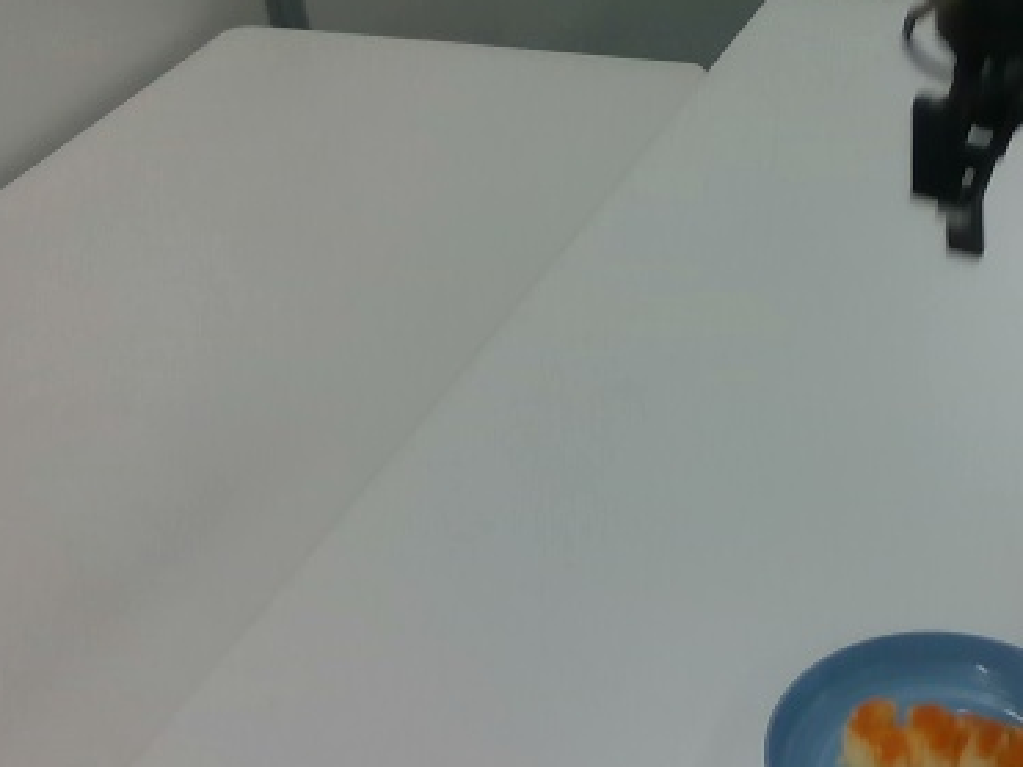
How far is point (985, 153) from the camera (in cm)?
89.3
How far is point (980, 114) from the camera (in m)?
0.890
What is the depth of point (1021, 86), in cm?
88.5
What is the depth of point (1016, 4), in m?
0.846
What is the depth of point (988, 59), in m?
0.871
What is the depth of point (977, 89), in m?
0.876
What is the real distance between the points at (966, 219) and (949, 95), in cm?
7.6
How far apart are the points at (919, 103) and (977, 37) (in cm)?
4.4
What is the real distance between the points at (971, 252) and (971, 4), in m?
0.141
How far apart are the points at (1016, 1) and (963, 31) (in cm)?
3.2
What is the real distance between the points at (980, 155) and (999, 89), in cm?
3.6
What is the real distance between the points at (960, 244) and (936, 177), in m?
0.045
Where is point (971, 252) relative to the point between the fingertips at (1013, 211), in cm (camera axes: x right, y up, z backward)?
-2.9, -2.7, 3.0
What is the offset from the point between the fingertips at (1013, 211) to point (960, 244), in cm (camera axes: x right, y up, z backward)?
-3.7, -2.3, 3.8
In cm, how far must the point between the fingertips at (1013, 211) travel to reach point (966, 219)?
6.1
